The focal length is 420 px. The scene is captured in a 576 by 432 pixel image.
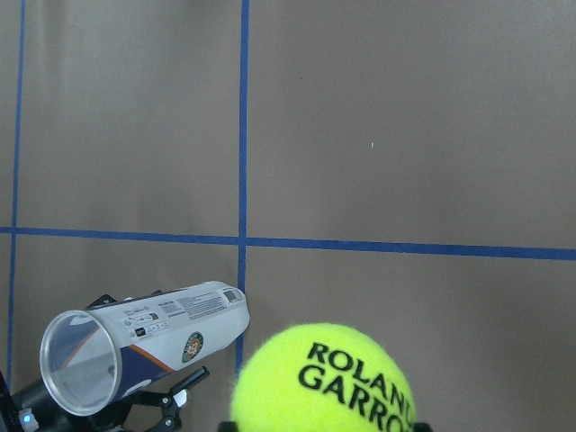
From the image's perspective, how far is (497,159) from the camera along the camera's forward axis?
393mm

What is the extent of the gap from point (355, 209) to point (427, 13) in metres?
0.211

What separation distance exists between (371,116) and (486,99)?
11.1 centimetres

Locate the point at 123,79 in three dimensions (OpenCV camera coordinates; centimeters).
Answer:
(-22.6, -18.5, 57.0)

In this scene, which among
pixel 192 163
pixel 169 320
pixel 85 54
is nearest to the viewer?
pixel 169 320

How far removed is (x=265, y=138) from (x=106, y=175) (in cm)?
24.5

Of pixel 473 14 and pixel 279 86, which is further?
pixel 279 86

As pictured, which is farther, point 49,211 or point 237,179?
point 49,211

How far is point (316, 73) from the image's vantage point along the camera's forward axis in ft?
1.521

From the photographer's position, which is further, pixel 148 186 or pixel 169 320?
pixel 148 186

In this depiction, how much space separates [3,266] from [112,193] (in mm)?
251

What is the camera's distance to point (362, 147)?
1.450 feet

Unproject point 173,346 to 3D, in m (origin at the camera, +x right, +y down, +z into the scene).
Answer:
(-0.101, 0.116, 0.365)

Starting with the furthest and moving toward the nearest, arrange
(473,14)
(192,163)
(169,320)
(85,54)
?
(85,54) → (192,163) → (473,14) → (169,320)

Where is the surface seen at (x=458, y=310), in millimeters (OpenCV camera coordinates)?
(165, 92, 402)

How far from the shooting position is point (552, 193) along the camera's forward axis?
0.375m

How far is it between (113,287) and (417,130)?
43.6 centimetres

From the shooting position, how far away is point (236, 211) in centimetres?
49.7

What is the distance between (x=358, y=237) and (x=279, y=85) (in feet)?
0.649

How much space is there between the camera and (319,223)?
0.457m

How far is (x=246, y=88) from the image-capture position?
19.56 inches

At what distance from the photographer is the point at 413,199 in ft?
1.379

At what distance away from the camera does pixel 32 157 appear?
63.4 cm
